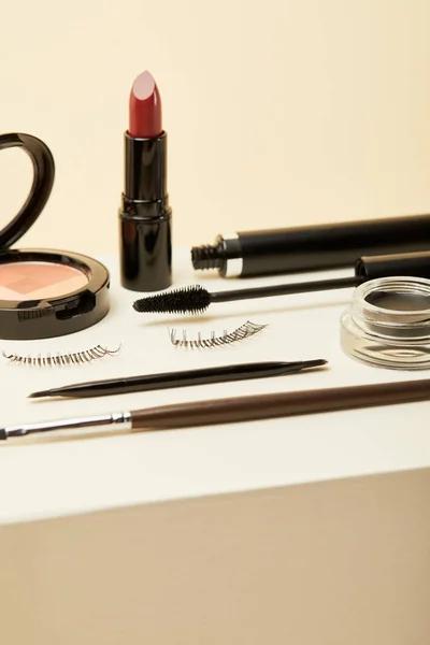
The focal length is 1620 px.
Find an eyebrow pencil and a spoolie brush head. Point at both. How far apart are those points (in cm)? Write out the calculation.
Eyebrow pencil: at (177, 378), depth: about 53.3 cm
Spoolie brush head: at (175, 302), depth: about 57.3 cm
Gap in the image plane: about 2.6 cm
Depth gap = 57.3 - 53.3 = 4.0 cm
Straight-line distance = sqrt(gap in the image plane^2 + depth gap^2) = sqrt(2.6^2 + 4.0^2) = 4.8 cm
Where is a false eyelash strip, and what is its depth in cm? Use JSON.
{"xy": [214, 338], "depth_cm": 57.1}
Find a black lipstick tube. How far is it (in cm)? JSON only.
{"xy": [145, 216], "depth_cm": 60.2}
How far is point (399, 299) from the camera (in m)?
0.57
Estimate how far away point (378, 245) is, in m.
0.64
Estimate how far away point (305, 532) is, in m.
0.50
